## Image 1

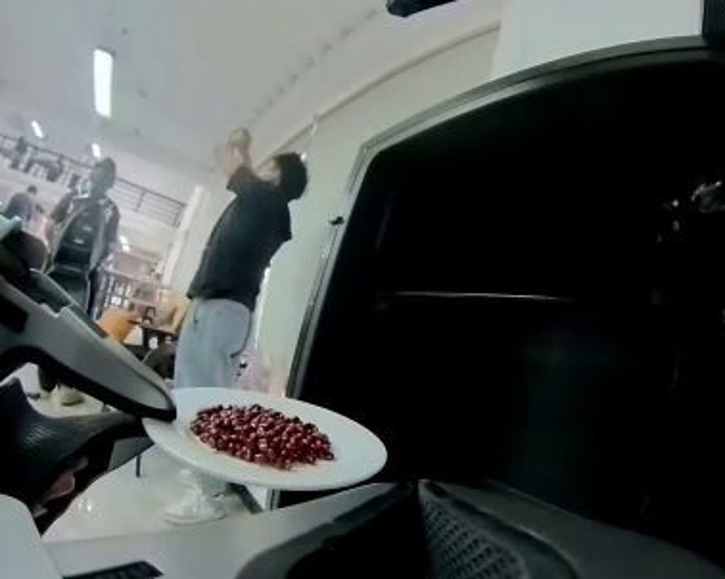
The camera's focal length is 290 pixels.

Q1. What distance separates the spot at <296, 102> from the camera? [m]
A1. about 2.30 m

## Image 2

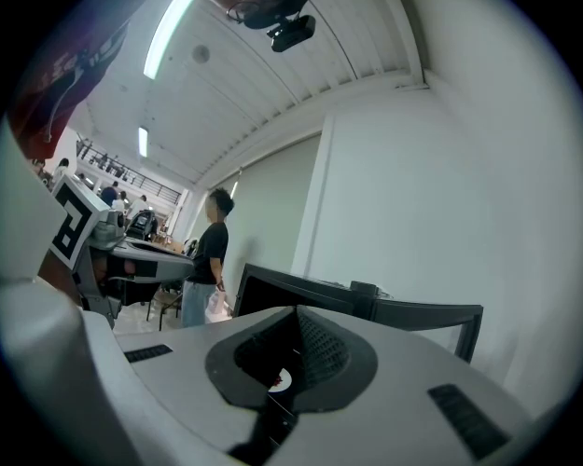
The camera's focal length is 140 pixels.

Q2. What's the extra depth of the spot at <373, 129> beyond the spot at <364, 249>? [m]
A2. about 0.25 m

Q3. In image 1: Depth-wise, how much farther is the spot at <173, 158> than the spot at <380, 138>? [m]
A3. about 3.27 m

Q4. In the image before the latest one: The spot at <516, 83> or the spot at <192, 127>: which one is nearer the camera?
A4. the spot at <516, 83>

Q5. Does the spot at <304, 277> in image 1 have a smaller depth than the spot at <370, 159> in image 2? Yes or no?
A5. no

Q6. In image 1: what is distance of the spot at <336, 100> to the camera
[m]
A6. about 2.02 m

